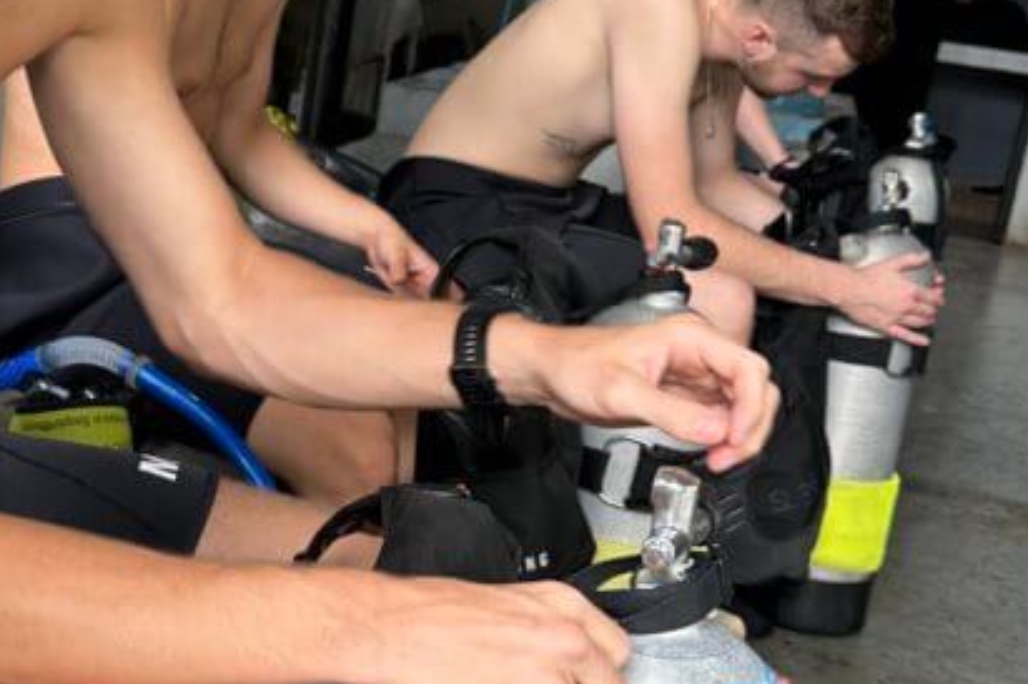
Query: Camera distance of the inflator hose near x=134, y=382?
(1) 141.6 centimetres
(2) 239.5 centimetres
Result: 2
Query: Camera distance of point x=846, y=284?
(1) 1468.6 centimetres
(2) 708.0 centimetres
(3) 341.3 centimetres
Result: 3
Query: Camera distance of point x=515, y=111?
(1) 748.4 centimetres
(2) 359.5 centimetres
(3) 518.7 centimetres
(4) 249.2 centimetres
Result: 2
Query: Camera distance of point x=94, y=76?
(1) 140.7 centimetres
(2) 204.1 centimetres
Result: 2
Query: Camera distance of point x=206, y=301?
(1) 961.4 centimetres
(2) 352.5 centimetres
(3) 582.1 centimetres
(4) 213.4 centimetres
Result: 4
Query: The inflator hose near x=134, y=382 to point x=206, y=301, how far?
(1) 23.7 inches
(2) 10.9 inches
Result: 2
